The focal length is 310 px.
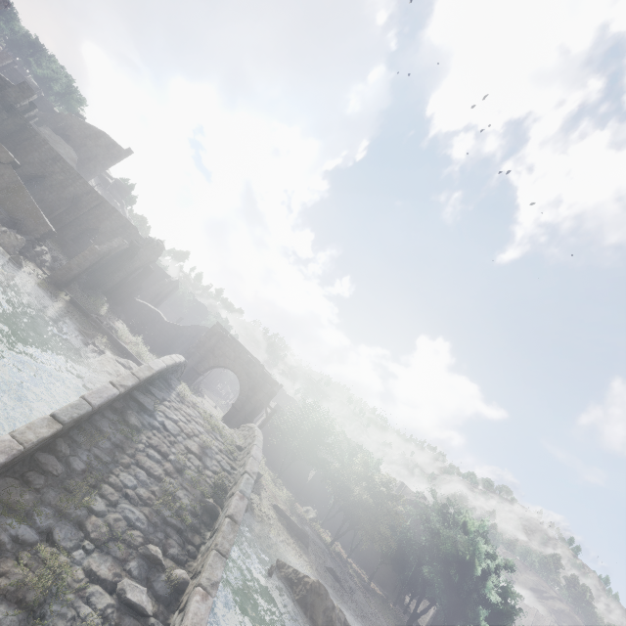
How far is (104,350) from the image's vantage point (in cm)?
2027

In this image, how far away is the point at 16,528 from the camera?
14.3 feet

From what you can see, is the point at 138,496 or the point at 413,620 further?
the point at 413,620

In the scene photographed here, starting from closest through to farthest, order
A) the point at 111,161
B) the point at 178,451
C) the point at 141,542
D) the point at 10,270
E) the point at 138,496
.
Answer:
the point at 141,542, the point at 138,496, the point at 178,451, the point at 10,270, the point at 111,161

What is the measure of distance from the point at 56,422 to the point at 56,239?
120ft

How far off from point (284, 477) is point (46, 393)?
33.2m

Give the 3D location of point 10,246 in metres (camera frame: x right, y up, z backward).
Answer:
(-19.63, 4.28, -20.30)

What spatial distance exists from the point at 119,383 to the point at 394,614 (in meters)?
35.7

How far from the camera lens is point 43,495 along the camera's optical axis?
4.94 metres

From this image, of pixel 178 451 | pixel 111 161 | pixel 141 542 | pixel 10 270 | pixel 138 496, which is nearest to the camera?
pixel 141 542

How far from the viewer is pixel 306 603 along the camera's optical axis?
13.8m

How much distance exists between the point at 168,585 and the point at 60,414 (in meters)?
3.44

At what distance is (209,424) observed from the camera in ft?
32.2

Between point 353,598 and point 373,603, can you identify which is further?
point 373,603

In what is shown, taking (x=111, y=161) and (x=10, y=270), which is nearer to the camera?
(x=10, y=270)

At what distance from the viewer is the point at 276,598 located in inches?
576

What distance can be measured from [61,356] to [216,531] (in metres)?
15.5

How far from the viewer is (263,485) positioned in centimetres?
2488

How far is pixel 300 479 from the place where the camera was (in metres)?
40.9

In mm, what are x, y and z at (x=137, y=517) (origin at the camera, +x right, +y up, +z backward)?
(-3219, -3757, -5738)

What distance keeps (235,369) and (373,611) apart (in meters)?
21.8

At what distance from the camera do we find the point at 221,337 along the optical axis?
25234 mm

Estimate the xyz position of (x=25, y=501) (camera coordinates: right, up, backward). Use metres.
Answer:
(-4.31, -2.83, -4.70)
